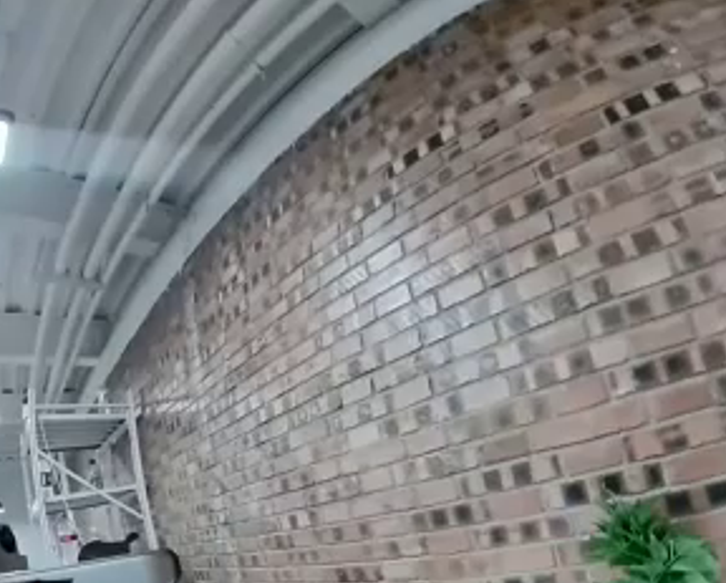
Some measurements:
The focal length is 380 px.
The spot at [243, 339] is how far from the camera, in metres? Digits only.
1.43
Any idea how far the spot at [321, 271] is from the spot at [152, 167], in metres? Digits only.
1.00
What distance separates the plant from the camera, in metres? Digits only.
0.34
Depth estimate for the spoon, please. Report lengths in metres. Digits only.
spoon not visible
